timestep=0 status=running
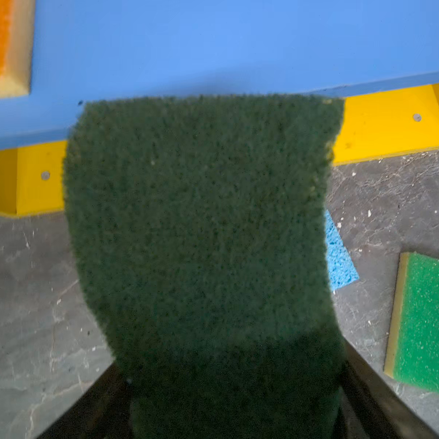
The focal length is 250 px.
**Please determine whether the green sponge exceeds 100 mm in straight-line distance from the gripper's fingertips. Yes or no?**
yes

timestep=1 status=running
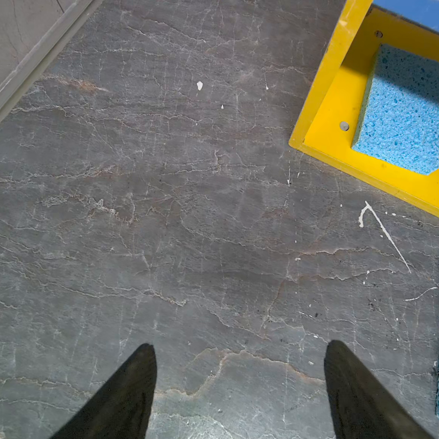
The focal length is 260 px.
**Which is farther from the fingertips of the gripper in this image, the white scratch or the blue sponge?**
the blue sponge

